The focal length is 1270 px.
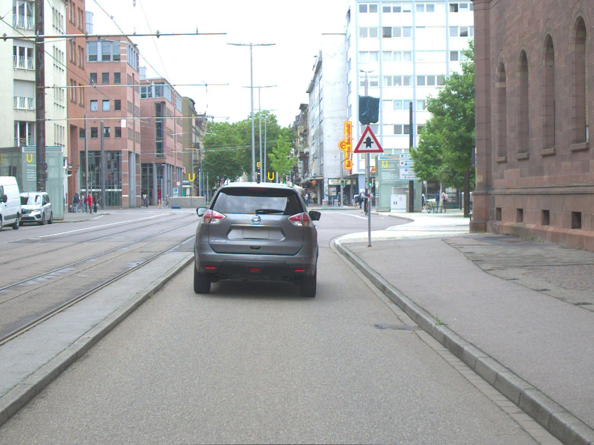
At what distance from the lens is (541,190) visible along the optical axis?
32.6 metres

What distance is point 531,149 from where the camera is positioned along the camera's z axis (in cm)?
3432

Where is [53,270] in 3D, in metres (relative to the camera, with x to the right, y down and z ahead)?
(-4.07, 0.79, 21.20)

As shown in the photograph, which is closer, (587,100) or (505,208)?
(587,100)

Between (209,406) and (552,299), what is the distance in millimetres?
8019

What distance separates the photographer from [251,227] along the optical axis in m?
17.6

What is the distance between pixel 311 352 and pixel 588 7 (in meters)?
18.4

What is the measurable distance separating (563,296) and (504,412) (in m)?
7.57

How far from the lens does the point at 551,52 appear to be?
32.0m

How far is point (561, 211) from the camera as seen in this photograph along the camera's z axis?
30304 mm

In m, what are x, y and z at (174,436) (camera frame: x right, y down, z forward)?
(-0.73, 1.26, 7.55)

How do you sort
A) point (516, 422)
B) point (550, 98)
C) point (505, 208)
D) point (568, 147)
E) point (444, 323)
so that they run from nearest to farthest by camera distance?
point (516, 422), point (444, 323), point (568, 147), point (550, 98), point (505, 208)

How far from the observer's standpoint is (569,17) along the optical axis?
97.9ft

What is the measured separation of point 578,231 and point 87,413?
70.2 feet

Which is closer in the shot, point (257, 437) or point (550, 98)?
point (257, 437)

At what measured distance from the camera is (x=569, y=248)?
1024 inches

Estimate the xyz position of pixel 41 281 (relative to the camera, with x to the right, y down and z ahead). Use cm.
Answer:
(-376, 87, 1870)

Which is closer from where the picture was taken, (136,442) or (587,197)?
(136,442)

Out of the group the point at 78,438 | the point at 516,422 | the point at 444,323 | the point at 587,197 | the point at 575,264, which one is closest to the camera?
the point at 78,438

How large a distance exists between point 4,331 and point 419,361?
4.06m

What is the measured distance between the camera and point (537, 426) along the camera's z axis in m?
8.37

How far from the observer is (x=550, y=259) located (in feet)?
75.4

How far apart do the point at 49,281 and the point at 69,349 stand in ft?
26.5
